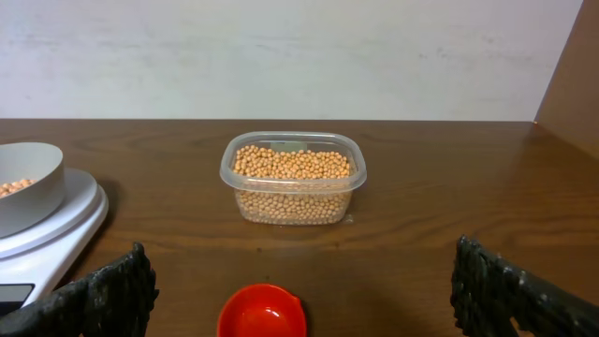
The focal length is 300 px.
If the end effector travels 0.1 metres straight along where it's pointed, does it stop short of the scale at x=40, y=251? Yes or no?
Yes
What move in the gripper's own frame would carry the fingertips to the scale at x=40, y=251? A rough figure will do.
The gripper should go 0.24 metres to the left, 0.12 metres down and 0.15 metres forward.
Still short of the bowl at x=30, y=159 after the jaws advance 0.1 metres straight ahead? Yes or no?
Yes
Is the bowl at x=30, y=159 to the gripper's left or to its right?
Left, I think.
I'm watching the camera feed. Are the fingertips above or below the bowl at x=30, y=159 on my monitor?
The fingertips appear below the bowl at x=30, y=159 in the photo.
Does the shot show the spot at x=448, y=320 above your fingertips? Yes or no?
No.
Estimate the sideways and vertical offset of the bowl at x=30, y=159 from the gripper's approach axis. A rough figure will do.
The alignment correction needed for the bowl at x=30, y=159 in the gripper's own frame is 0.29 metres to the left and 0.06 metres down.
